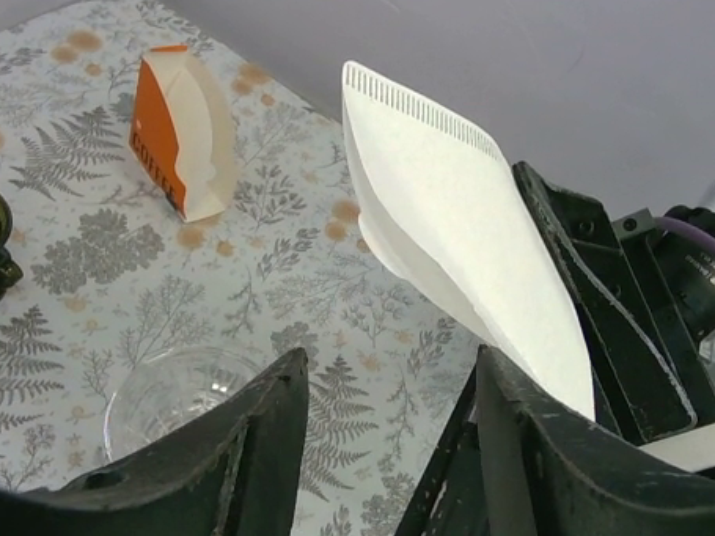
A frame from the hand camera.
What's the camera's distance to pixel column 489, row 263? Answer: 17.6 cm.
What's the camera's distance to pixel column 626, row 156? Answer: 80.5 cm.
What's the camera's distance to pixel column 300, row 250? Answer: 74.0 cm.
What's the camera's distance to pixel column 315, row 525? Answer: 56.1 cm.
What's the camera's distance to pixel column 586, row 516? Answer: 6.0 cm.
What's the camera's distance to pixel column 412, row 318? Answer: 74.0 cm.
